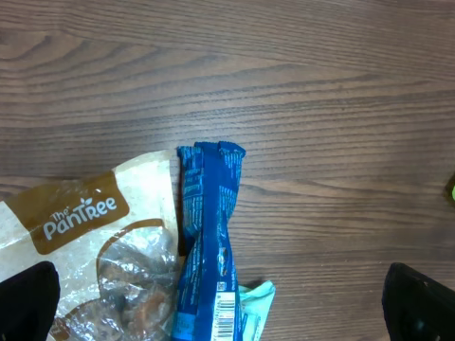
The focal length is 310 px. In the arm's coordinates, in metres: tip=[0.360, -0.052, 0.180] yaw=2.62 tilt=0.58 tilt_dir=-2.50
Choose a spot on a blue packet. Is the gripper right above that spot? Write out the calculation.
Blue packet: at (208, 315)
Spot straight below the gripper: (166, 227)
Gap right in the picture ≈ 0.026 m
Gap up in the picture ≈ -0.057 m
Picture right, in the arm's axes = (cos(yaw), sin(yaw)) = (cos(2.62), sin(2.62)) = (-0.867, 0.498)
Picture up, in the arm's axes = (-sin(yaw), cos(yaw)) = (-0.498, -0.867)
Move = gap right × picture right + gap up × picture up = 0.026 × (-0.867, 0.498) + (-0.057) × (-0.498, -0.867) = (0.006, 0.062) m
Target = tip + move = (0.360, -0.052) + (0.006, 0.062) = (0.366, 0.010) m
Length of the move = √(0.006² + 0.062²) = 0.062 m
Lined up (within 0.02 m)? 0.062 ≥ 0.02, so no
